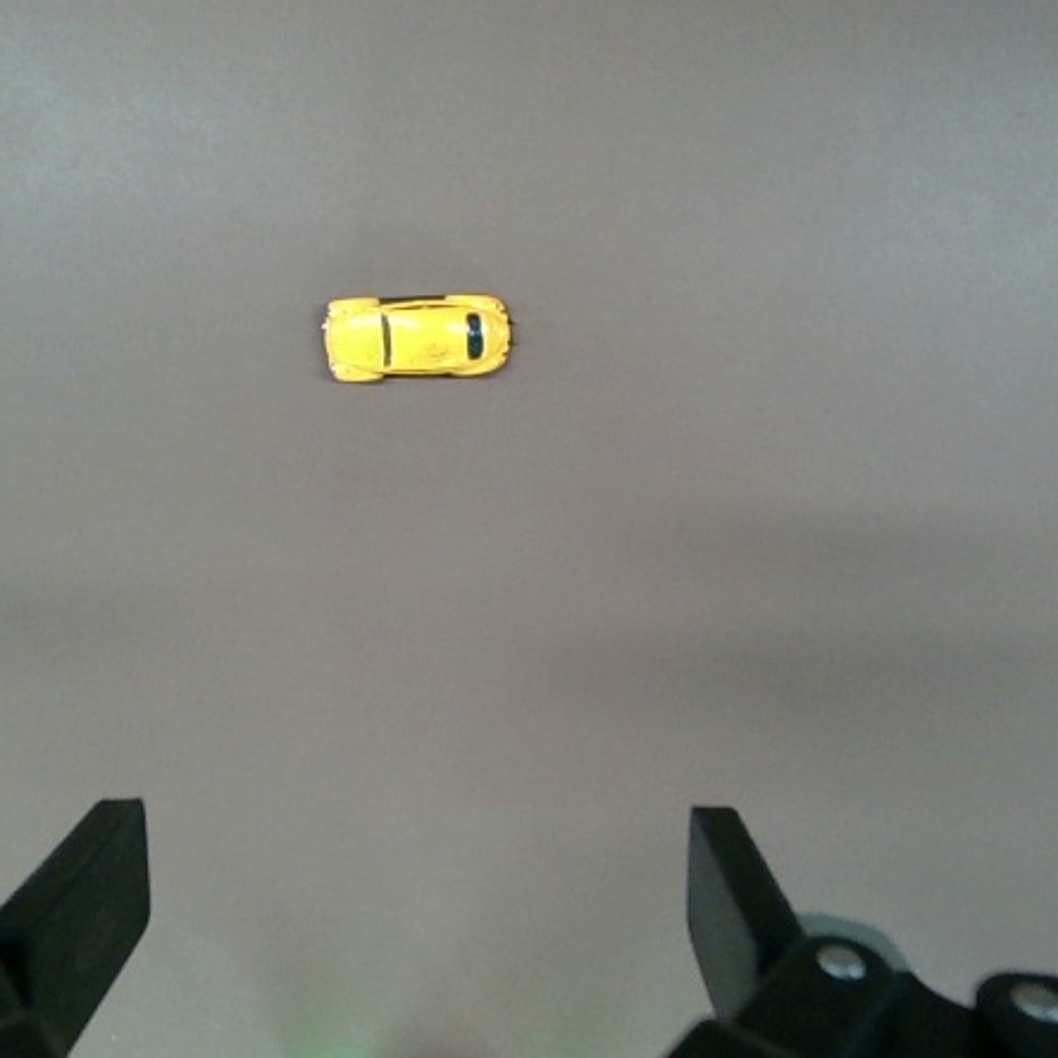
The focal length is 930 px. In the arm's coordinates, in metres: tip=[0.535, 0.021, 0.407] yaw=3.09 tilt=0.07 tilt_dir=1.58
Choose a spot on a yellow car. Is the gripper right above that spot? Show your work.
Yellow car: at (411, 332)
Spot straight below the gripper: (459, 462)
Offset right in the image ≈ -0.025 m
Offset up in the image ≈ 0.081 m
Image right, in the arm's axes = (cos(yaw), sin(yaw)) = (cos(3.09), sin(3.09)) = (-0.999, 0.052)
Image up, in the arm's axes = (-sin(yaw), cos(yaw)) = (-0.052, -0.999)
Move = offset right × image right + offset up × image up = -0.025 × (-0.999, 0.052) + 0.081 × (-0.052, -0.999) = (0.021, -0.082) m
New position = tip + move = (0.535, 0.021) + (0.021, -0.082) = (0.556, -0.061) m
Length of the move = √(0.021² + (-0.082)²) = 0.085 m
Lined up (within 0.02 m)? 0.085 ≥ 0.02, so no
